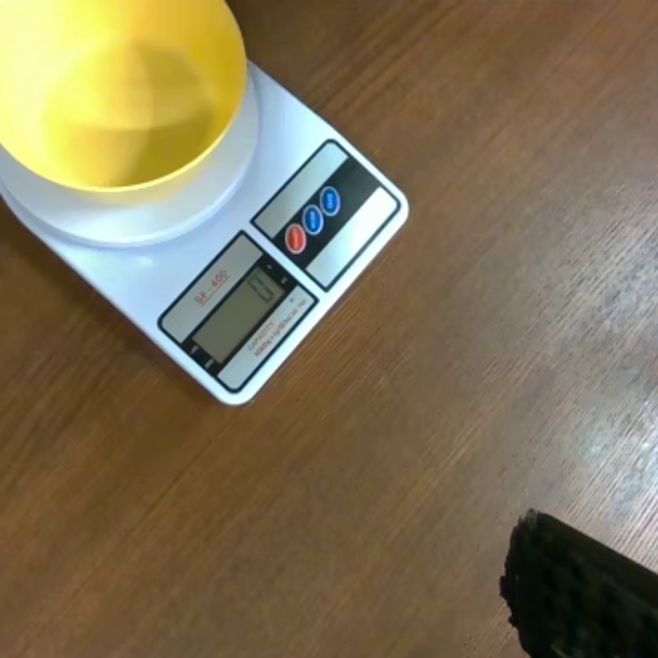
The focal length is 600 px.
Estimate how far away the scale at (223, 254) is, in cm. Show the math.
True size ~ 15.0 cm
Edge pixels: (97, 288), (279, 86)
Size in the image = sqrt((279 - 97)**2 + (288 - 86)**2) = 272 px
Distance from the camera = focal length * true size / size in the image = 600 * 15.0 / 272 = 33.1 cm
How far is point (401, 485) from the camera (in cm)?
31.3
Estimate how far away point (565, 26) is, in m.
0.37
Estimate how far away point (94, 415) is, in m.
0.31
